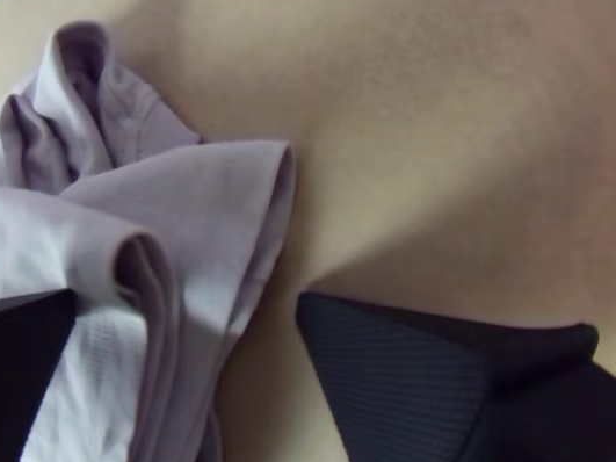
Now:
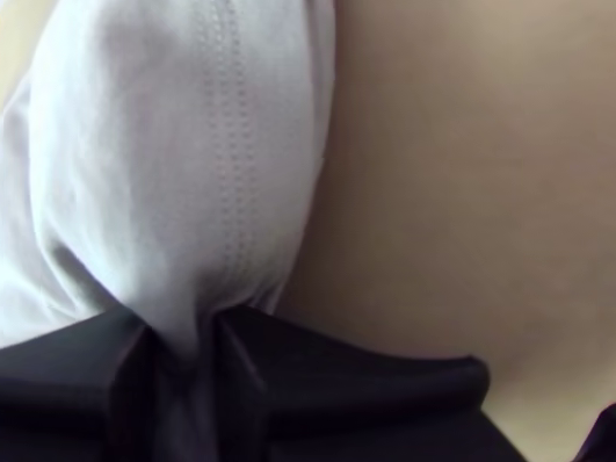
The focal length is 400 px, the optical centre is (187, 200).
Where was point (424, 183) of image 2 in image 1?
[370, 37]
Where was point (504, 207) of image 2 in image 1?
[430, 35]
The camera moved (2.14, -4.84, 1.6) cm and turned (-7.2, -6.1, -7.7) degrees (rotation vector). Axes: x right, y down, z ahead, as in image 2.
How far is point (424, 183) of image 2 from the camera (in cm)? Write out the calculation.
In image 1: (370, 37)
Lens distortion: too large to triangulate
Depth ≈ 7.4 cm
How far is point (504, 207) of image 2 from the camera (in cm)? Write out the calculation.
In image 1: (430, 35)
Lens distortion: too large to triangulate
Depth ≈ 6.1 cm
